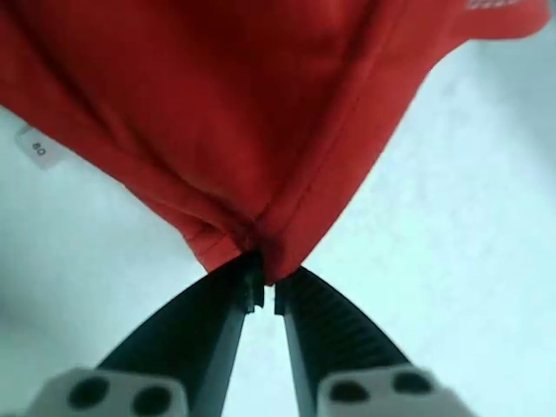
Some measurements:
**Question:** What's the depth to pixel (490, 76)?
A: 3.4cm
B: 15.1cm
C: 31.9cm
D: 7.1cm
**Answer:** B

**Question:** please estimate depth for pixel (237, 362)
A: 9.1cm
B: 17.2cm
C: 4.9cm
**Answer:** B

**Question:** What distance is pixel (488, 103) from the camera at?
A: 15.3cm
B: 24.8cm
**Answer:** A

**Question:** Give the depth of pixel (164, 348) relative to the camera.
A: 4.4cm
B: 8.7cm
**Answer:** B

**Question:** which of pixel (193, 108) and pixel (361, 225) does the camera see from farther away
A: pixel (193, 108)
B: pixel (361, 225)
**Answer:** B

